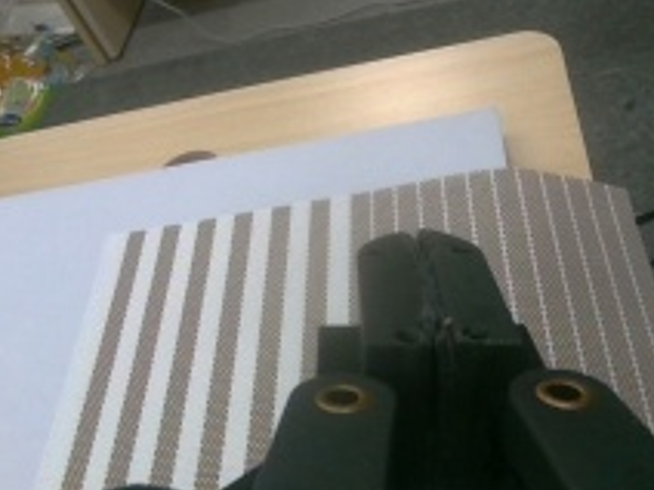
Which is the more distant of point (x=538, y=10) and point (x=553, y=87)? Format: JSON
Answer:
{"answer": "point (x=538, y=10)"}
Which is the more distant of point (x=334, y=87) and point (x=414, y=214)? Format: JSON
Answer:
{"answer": "point (x=334, y=87)"}
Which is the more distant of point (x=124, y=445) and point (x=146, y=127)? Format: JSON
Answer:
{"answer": "point (x=146, y=127)"}
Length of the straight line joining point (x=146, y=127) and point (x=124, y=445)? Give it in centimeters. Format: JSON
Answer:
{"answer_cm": 26.0}
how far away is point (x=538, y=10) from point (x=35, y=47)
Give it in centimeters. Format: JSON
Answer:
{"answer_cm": 140.9}
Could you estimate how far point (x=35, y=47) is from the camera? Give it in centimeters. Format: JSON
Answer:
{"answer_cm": 197.1}
